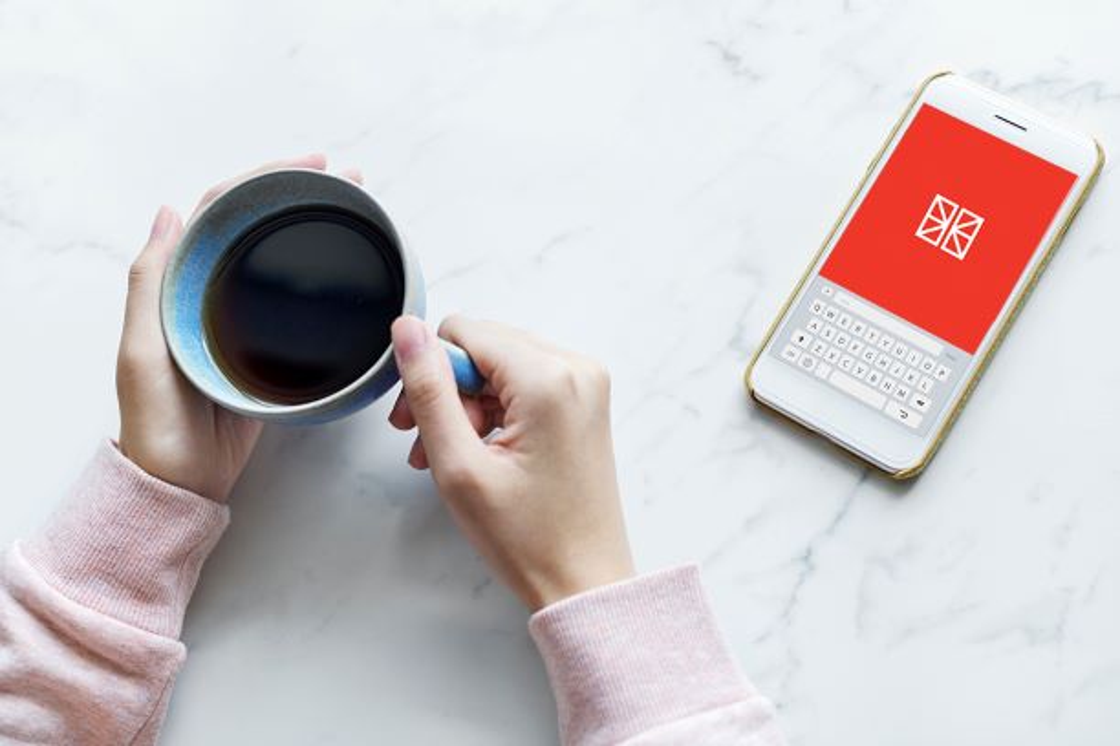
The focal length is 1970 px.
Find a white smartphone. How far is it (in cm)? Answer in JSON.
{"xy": [923, 275], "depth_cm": 72.8}
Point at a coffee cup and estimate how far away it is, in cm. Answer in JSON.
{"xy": [231, 247], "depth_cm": 67.7}
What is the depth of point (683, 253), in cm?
74.0
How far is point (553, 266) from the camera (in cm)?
74.4
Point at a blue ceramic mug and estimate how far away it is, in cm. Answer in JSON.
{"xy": [209, 258], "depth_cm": 67.3}
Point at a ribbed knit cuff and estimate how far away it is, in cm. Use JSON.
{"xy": [127, 543], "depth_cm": 68.9}
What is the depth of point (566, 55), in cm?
75.8
